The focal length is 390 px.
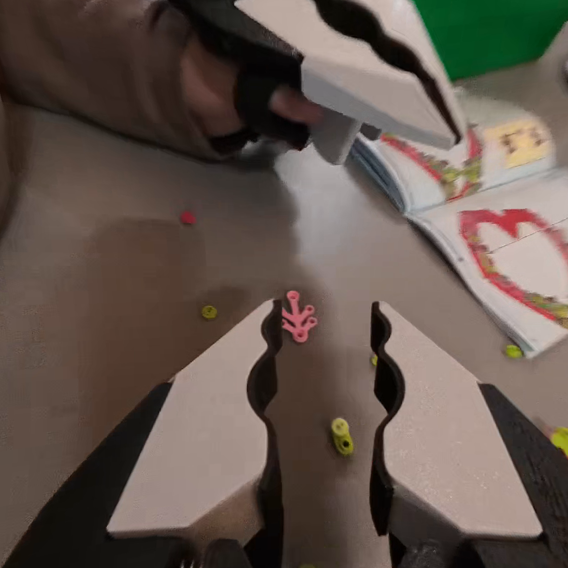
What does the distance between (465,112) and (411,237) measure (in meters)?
0.151

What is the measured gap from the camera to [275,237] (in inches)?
9.78

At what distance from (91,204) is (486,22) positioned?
1.187 ft

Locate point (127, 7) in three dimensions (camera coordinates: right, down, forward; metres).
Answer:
(-0.080, -0.143, 0.245)

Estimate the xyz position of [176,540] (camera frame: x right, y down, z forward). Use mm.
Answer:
(-17, 41, 59)

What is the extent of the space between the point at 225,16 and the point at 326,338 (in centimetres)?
14.3

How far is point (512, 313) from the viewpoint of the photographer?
0.224 metres

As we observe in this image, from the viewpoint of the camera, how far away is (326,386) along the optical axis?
18.9 centimetres

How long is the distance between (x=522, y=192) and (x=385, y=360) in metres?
0.266

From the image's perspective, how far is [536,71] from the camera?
1.472ft

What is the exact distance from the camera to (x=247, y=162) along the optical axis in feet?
0.946

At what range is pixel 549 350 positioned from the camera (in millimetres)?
214

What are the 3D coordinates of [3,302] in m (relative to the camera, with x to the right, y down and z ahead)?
(-0.131, 0.012, 0.203)

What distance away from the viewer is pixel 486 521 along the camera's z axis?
0.182 ft

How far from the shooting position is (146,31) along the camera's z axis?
0.239m

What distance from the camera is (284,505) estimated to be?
0.501 feet

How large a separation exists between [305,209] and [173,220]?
0.271 feet
